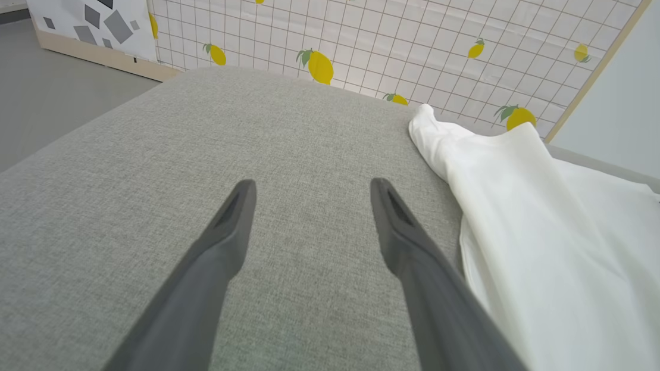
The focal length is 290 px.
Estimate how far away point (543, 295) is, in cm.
17.3
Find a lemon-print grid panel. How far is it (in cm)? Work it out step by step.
Position in the image: (397, 18)
Edge pixels: (156, 50), (608, 50)
Apparent span = 608 − 156 = 452 px
True span ≈ 128.6 cm
Depth = focal length × true span / apparent span = 290 × 128.6 / 452 = 82.5 cm
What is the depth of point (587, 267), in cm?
19.5
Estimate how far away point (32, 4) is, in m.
1.05
